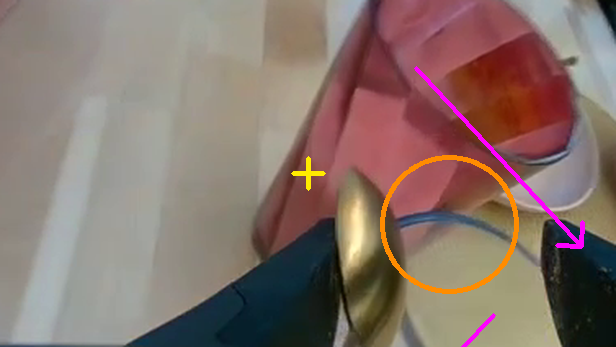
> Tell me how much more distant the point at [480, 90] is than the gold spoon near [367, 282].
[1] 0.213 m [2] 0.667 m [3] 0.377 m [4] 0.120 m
4
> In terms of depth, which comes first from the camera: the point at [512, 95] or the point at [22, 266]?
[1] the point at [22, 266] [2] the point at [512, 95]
2
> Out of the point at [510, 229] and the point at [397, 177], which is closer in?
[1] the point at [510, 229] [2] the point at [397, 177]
2
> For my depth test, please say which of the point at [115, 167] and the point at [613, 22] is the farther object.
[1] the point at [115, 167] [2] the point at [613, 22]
2
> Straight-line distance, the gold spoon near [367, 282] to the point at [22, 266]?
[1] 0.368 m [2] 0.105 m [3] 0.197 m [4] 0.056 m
3
